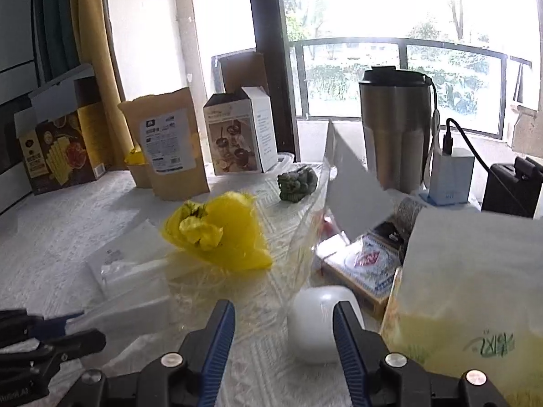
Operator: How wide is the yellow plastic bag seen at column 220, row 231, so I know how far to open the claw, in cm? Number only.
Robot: 8.0
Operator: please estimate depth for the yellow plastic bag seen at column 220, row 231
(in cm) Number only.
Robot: 18.3
